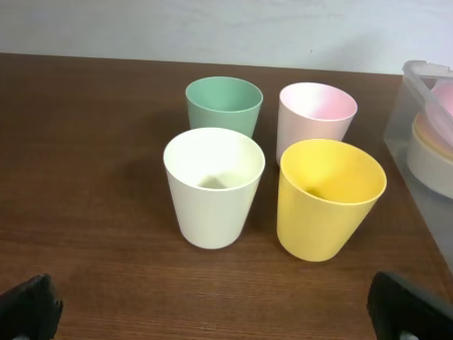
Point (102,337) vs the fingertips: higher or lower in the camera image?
Lower.
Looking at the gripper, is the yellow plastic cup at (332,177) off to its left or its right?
Right.
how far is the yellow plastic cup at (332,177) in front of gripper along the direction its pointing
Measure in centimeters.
19 centimeters.
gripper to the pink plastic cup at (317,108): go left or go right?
Right.
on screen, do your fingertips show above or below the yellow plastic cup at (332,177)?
Below.
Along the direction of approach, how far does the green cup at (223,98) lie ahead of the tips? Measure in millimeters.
296 millimeters.
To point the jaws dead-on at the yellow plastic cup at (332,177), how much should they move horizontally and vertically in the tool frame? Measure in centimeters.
10 centimeters to the right, 6 centimeters down.
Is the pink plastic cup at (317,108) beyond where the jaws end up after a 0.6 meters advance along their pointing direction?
No.
